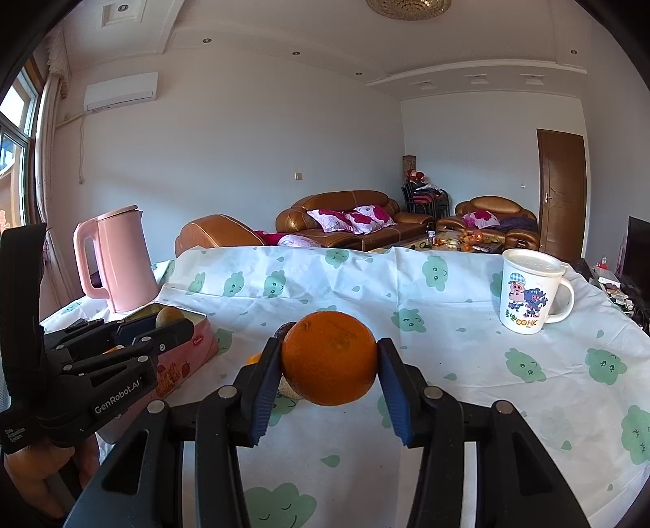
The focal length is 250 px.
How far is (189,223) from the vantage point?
1.471m

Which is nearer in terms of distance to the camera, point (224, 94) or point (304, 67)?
point (224, 94)

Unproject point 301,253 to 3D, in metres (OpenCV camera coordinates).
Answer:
(-0.051, -0.049, 0.464)

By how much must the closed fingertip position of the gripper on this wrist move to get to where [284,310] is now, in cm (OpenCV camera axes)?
(-6.9, 1.1, 24.9)

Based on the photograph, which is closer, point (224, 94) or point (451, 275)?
point (451, 275)

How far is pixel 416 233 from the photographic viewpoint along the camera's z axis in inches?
122.01

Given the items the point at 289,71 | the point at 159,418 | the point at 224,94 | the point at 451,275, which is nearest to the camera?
the point at 159,418

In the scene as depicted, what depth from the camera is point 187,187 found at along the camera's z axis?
206.8 centimetres

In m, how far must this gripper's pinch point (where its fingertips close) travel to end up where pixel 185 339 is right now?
0.112

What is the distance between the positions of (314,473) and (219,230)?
4.739 feet

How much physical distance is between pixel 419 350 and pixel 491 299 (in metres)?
0.183

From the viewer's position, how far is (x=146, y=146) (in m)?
1.656

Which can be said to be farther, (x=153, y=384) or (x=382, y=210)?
(x=382, y=210)

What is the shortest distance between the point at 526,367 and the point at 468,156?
4.396 metres

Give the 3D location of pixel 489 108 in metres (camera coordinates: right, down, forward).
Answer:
(2.676, -2.849, 2.751)

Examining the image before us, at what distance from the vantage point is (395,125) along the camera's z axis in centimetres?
387.3

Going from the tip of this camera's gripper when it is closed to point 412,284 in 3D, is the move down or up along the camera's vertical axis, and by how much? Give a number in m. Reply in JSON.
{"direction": "up", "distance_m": 0.030}

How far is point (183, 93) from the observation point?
1701 millimetres

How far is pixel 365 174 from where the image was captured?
3.619m

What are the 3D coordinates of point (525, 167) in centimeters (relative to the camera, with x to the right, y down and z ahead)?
(311.2, -176.5, 270.5)

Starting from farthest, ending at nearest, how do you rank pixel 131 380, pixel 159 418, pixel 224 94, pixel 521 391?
1. pixel 224 94
2. pixel 521 391
3. pixel 131 380
4. pixel 159 418

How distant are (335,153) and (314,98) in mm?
874

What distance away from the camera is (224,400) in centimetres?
6.5

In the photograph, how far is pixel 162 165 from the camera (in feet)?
6.007

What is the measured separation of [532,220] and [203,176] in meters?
4.108

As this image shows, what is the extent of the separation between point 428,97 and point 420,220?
2570 millimetres

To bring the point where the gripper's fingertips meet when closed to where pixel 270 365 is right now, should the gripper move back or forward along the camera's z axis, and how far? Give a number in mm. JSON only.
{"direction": "back", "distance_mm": 40}
